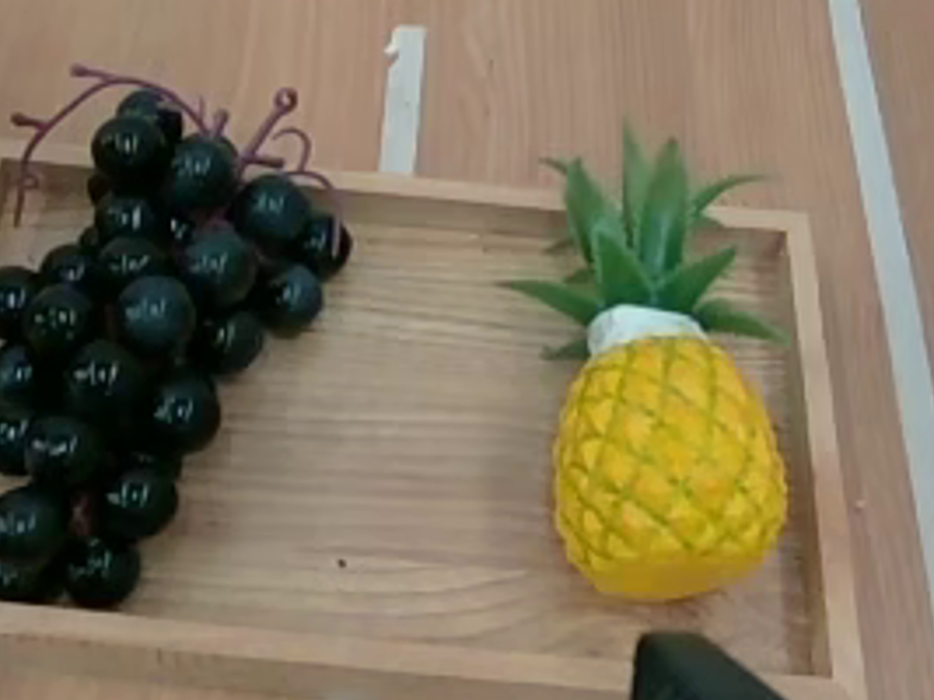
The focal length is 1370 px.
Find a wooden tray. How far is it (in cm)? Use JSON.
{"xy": [365, 554], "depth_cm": 37.1}
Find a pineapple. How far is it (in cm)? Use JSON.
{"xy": [666, 453], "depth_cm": 32.7}
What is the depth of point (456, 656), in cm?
34.0
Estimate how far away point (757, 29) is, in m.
0.506
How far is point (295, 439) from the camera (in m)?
0.390
